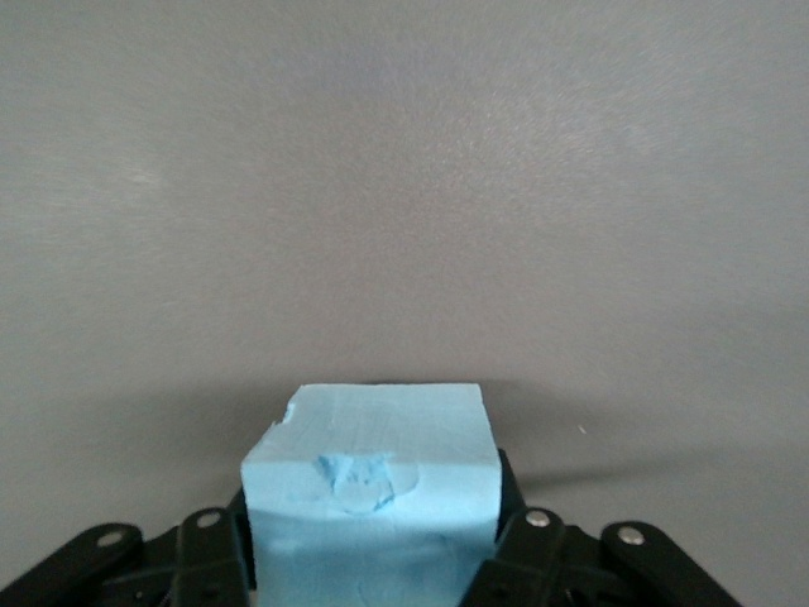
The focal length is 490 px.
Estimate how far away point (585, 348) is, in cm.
18.6
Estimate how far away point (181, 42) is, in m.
0.18
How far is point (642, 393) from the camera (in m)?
0.19
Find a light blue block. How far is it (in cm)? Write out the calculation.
Position in the image: (372, 490)
Endpoints: (247, 495), (499, 495)
Span in pixels = 499 - 247 = 252 px
Actual span ≈ 5.9 cm
Depth = focal length · actual span / span in pixels = 490 · 5.9 / 252 = 11.5 cm
